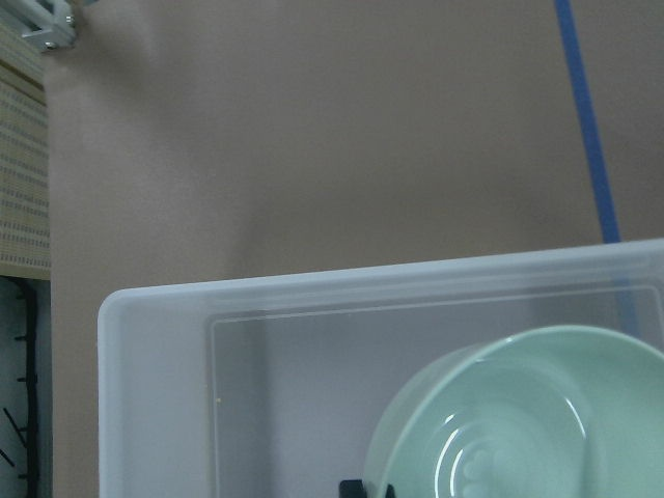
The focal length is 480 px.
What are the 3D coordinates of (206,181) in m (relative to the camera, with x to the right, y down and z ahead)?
(-0.092, -0.052, 0.355)

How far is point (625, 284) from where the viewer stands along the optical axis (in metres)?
0.295

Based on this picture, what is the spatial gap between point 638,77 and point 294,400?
0.310 meters

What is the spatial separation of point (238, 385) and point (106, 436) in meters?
0.103

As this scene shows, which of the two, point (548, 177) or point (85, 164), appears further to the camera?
point (85, 164)

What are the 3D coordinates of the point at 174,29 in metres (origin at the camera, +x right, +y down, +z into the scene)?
(-0.124, -0.174, 0.378)

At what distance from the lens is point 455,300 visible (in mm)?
312

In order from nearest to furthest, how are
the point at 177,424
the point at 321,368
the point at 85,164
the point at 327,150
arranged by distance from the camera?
the point at 177,424, the point at 321,368, the point at 327,150, the point at 85,164

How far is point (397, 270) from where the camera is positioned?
222 millimetres

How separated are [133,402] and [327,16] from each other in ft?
0.959

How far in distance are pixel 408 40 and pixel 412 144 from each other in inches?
3.03

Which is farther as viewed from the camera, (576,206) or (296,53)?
(296,53)

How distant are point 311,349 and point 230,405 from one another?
6.7cm

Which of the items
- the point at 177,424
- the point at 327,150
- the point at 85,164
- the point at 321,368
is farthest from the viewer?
the point at 85,164

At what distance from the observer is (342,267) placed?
32.9cm

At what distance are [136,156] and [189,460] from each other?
0.729ft

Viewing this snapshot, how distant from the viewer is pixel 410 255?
32.2 cm

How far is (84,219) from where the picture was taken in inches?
14.48

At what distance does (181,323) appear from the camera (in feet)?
1.022

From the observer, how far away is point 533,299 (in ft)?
0.998

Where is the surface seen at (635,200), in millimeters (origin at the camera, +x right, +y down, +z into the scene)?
(191, -32, 303)

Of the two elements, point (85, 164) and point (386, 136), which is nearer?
point (386, 136)

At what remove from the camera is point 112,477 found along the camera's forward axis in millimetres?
236
